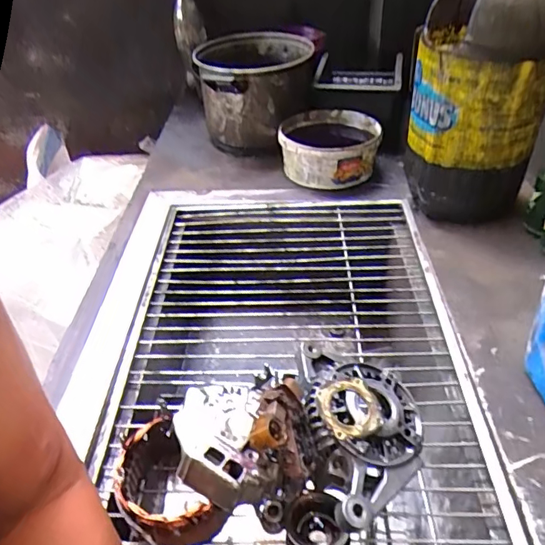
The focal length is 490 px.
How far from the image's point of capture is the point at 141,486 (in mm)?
524

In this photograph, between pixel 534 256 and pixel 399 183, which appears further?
pixel 399 183

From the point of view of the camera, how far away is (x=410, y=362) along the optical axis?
628 mm

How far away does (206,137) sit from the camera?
1.104 m

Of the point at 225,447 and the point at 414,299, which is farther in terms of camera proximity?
the point at 414,299

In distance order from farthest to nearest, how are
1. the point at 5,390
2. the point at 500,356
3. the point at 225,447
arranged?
the point at 500,356, the point at 225,447, the point at 5,390

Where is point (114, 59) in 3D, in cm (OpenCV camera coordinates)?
(-44.5, -59.8, 138.9)

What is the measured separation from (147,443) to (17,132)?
128.0cm

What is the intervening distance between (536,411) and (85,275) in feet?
2.728

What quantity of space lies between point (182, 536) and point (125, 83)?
129.8 centimetres

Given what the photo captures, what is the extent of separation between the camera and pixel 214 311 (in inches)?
28.23

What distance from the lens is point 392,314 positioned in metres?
0.687

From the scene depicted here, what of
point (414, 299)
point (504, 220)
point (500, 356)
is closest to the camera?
point (500, 356)

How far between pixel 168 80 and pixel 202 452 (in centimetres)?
117.4

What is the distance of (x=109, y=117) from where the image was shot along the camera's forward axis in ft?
4.799

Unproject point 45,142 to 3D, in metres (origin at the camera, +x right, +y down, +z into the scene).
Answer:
(-0.655, -0.375, 1.429)

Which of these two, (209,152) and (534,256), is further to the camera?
(209,152)

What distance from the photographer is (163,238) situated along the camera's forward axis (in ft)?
2.772

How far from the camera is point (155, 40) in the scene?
1326 mm

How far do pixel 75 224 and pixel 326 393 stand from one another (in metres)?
0.917

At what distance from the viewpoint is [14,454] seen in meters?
0.322

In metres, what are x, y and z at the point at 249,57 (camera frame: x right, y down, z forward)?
(-0.050, -0.455, 1.046)

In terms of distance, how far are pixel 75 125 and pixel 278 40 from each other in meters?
0.710
